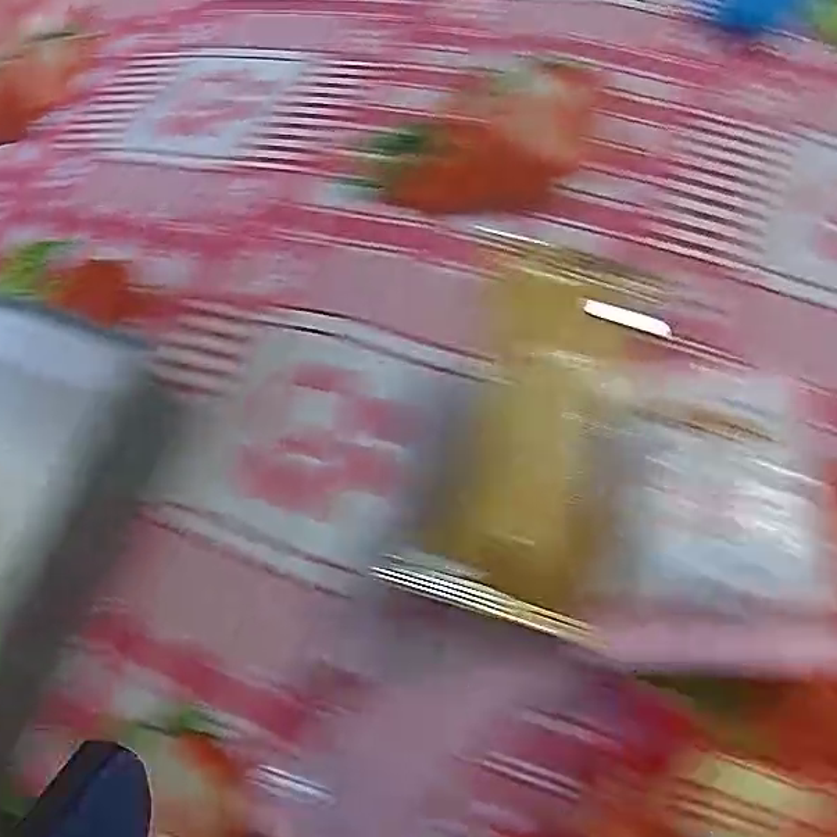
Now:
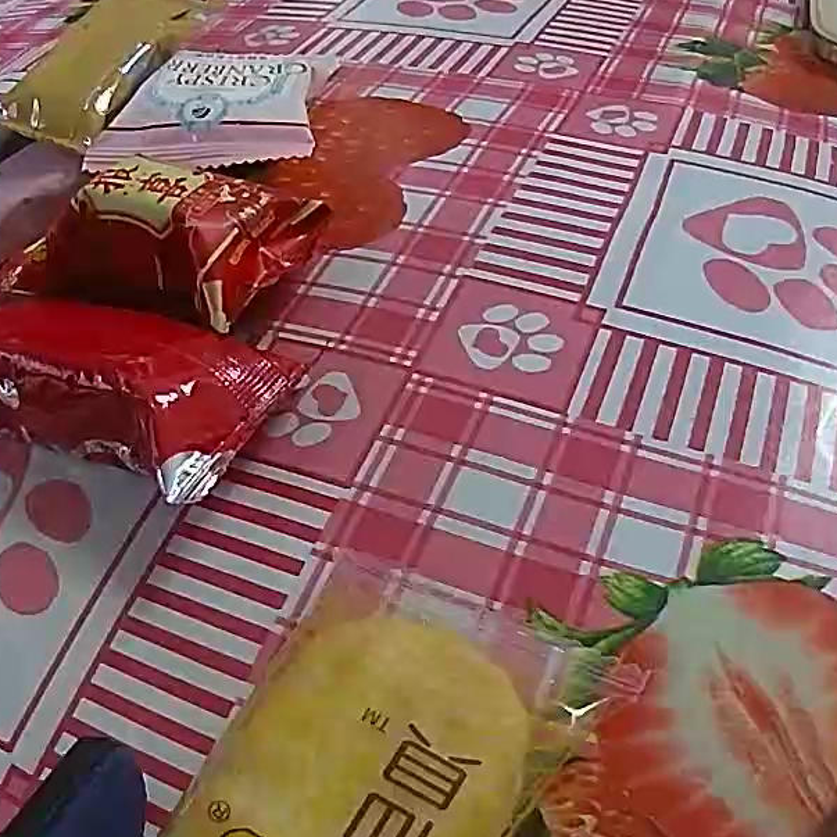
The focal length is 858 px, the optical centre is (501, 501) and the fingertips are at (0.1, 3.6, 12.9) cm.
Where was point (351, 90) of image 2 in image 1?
[831, 453]
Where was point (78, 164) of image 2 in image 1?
[574, 658]
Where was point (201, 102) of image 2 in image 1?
[726, 574]
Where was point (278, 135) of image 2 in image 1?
[821, 630]
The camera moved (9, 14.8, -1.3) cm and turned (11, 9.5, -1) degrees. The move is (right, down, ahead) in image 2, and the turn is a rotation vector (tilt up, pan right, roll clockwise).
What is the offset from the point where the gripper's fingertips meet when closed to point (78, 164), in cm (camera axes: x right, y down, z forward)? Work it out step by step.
Match in image 1: (574, 658)
Lens distortion: too large to triangulate
Estimated depth ≈ 18.2 cm
Right of the camera ≈ -10.5 cm
Down from the camera ≈ -8.3 cm
From the fingertips = (right, down, depth) − fingertips = (-10.5, -8.3, 18.2) − (0.1, 3.6, 12.9) = (-10.6, -11.9, 5.3) cm
If I closed now, would that point be between the fingertips? no
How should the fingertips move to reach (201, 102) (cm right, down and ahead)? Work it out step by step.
Match in image 1: (726, 574)
Lens distortion: too large to triangulate
Estimated depth ≈ 18.7 cm
Right of the camera ≈ -7.4 cm
Down from the camera ≈ -9.9 cm
From the fingertips = (right, down, depth) − fingertips = (-7.4, -9.9, 18.7) − (0.1, 3.6, 12.9) = (-7.5, -13.5, 5.8) cm
If I closed now, would that point be between the fingertips? no
